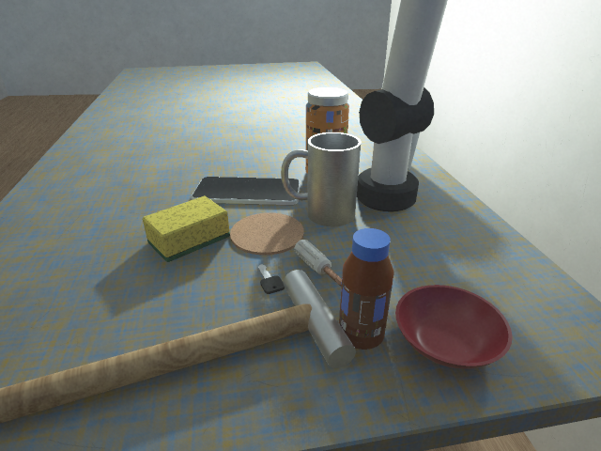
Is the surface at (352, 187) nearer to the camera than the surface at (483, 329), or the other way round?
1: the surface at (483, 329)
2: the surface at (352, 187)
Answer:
1
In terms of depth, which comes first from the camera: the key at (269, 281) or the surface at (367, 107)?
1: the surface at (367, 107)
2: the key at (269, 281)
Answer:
2
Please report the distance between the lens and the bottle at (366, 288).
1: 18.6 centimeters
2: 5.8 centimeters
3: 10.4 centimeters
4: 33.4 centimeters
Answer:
4
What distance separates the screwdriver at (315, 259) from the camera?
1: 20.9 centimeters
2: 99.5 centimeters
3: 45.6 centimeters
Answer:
3
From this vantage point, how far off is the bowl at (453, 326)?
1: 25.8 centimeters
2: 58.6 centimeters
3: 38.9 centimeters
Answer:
3
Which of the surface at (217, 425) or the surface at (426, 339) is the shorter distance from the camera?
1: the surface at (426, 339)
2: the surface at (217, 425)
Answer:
2
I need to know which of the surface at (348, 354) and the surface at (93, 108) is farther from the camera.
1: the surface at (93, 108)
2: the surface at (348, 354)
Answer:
1
